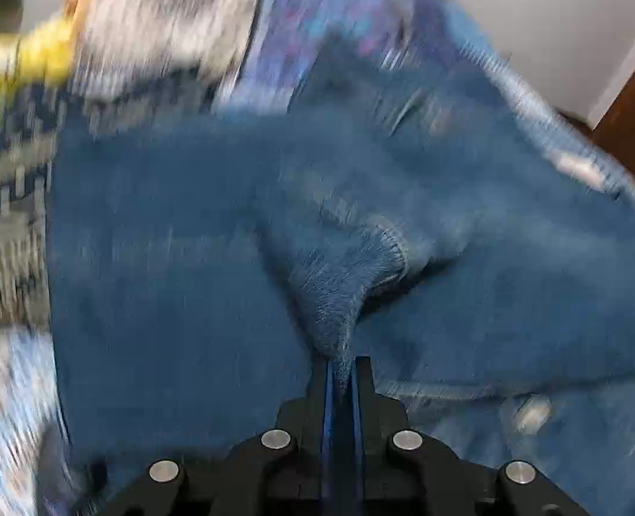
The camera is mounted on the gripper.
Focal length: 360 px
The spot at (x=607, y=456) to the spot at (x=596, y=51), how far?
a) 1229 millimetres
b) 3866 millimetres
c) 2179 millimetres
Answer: c) 2179 millimetres
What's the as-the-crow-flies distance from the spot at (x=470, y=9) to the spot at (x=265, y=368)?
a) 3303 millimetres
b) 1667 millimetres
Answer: b) 1667 millimetres
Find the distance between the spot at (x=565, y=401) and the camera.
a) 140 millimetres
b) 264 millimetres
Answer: a) 140 millimetres
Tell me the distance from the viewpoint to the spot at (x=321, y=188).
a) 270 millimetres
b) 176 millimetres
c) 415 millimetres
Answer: b) 176 millimetres
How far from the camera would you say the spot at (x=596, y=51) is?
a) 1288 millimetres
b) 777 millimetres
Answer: a) 1288 millimetres
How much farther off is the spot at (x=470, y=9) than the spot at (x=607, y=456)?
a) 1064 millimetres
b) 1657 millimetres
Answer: a) 1064 millimetres
